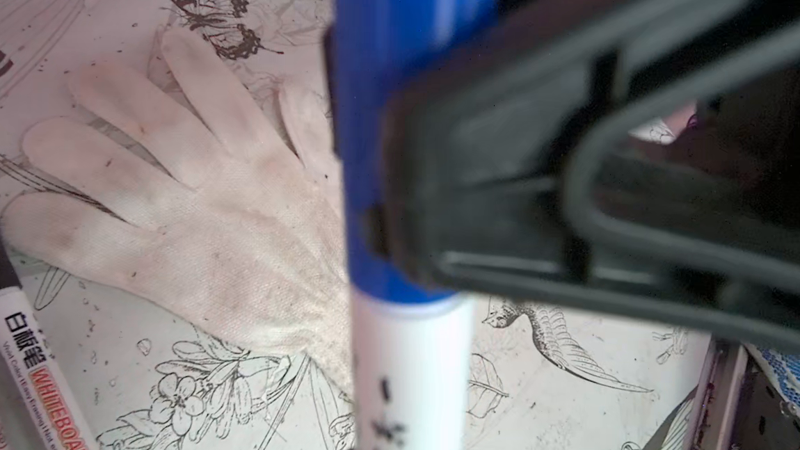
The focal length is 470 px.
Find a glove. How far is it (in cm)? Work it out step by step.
Position in the image: (220, 240)
Edges: (168, 310), (257, 106)
Apparent size = √((257 - 168)² + (310 - 106)²) = 223 px
Physical size ≈ 11.1 cm
Distance = focal length × physical size / apparent size = 470 × 11.1 / 223 = 23.4 cm
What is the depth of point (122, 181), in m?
0.219
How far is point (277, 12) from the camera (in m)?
0.301
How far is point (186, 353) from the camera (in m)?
0.210
